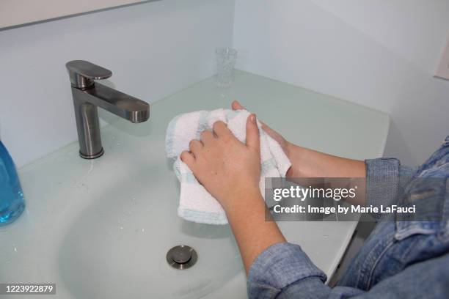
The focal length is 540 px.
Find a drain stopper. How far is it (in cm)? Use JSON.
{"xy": [182, 256], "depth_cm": 106.7}
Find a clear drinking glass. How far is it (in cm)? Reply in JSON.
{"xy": [225, 66], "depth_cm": 150.4}
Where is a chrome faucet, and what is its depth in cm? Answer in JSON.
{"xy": [100, 100], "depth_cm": 100.8}
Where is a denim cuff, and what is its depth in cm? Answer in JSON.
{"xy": [280, 269], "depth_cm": 83.0}
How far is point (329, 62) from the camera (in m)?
1.401
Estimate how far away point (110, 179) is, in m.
1.119
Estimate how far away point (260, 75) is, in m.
1.555
